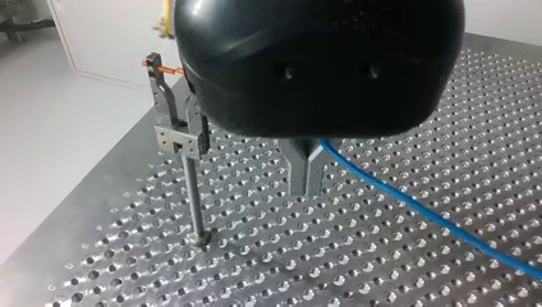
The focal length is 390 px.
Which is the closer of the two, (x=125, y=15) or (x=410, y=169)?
(x=410, y=169)

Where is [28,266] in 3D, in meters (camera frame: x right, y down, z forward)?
(-0.192, 0.079, 0.304)

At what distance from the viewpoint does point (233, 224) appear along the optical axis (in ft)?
1.125

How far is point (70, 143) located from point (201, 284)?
1310 millimetres

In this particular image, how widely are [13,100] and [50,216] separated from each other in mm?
1540

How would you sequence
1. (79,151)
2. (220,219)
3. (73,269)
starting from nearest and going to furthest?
(73,269) → (220,219) → (79,151)

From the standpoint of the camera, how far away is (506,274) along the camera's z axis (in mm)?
322

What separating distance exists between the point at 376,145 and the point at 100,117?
136.2 centimetres

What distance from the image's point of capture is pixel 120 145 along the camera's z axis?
41.3cm

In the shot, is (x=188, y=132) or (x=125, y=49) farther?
(x=125, y=49)

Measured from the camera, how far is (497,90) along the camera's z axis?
0.520 meters

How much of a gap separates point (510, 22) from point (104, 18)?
4.406ft

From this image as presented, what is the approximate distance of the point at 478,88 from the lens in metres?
0.519

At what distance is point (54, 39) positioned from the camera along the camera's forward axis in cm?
192.3

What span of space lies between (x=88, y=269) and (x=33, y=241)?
0.058 m

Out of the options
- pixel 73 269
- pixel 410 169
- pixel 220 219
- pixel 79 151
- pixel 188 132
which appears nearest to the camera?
pixel 188 132

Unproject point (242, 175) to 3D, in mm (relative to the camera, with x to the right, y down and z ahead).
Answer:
(-33, 10, 385)

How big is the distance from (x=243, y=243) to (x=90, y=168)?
117.7 centimetres

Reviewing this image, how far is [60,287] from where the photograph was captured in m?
0.293

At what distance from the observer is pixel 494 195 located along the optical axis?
38.4cm

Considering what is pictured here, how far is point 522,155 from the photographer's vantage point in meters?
0.431

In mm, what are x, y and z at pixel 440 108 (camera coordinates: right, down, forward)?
(205, -71, 484)

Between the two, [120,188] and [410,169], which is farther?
[410,169]
